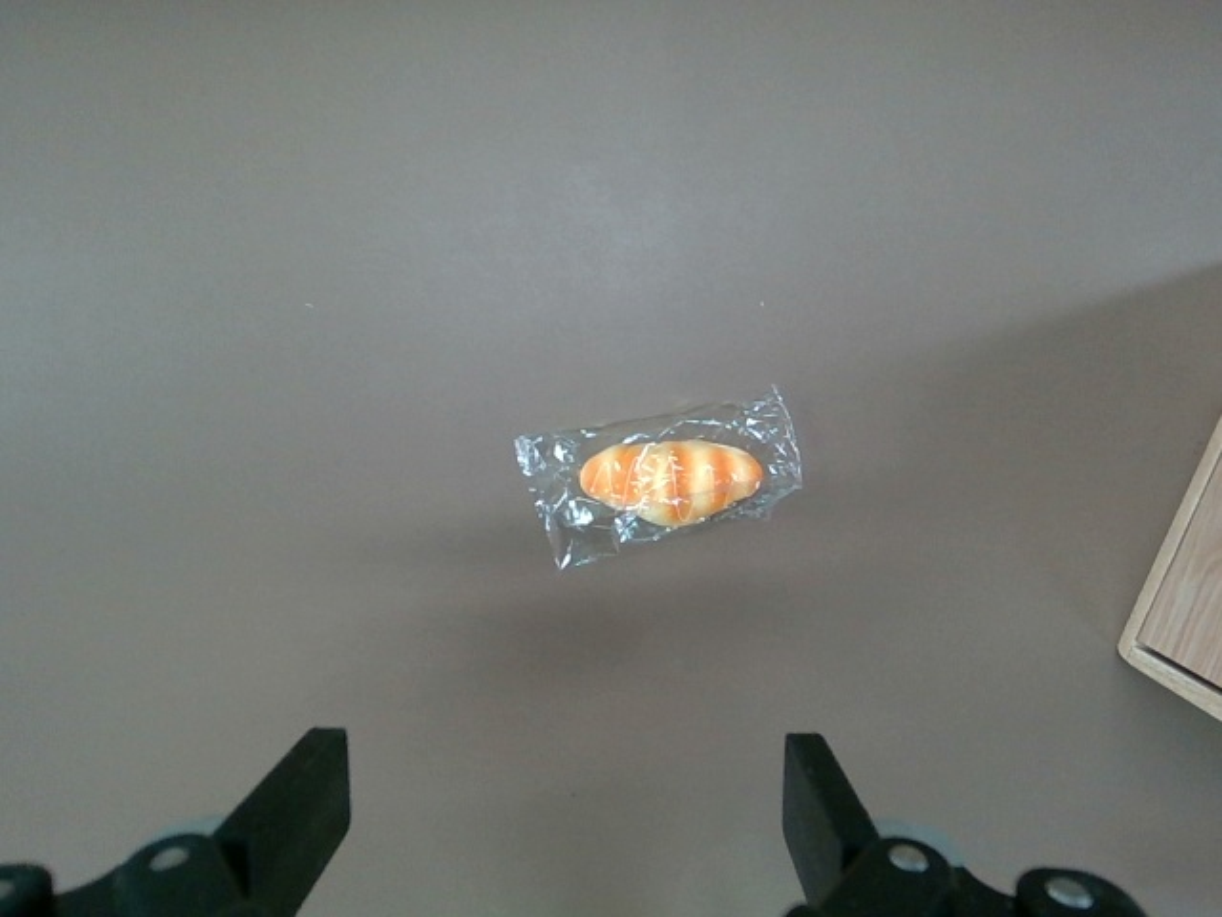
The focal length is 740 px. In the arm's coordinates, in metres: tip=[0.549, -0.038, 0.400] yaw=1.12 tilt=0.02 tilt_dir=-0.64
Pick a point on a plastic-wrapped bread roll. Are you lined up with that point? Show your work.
Plastic-wrapped bread roll: pixel (673, 486)
Spot straight below the gripper: (598, 444)
Gap right in the image ≈ 0.052 m
Gap up in the image ≈ -0.026 m
Image right, in the arm's axes = (cos(yaw), sin(yaw)) = (cos(1.12), sin(1.12)) = (0.436, 0.900)
Image up, in the arm's axes = (-sin(yaw), cos(yaw)) = (-0.900, 0.436)
Move = gap right × image right + gap up × image up = 0.052 × (0.436, 0.900) + (-0.026) × (-0.900, 0.436) = (0.046, 0.035) m
New position = tip + move = (0.549, -0.038) + (0.046, 0.035) = (0.595, -0.003) m
Distance to move = √(0.046² + 0.035²) = 0.058 m
Lined up (within 0.02 m)? 0.058 ≥ 0.02, so no
